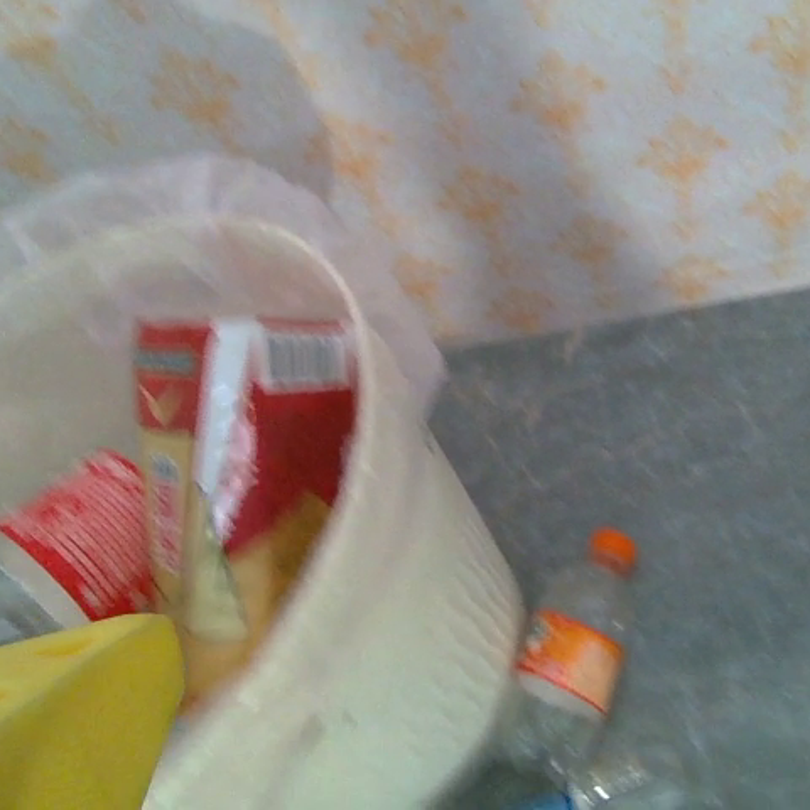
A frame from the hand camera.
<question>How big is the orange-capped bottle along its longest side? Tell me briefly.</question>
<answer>Estimated 15.3 cm.</answer>
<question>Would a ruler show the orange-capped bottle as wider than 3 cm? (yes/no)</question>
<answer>yes</answer>
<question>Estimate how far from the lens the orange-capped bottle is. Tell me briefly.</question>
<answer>The camera is 38.9 cm from the orange-capped bottle.</answer>
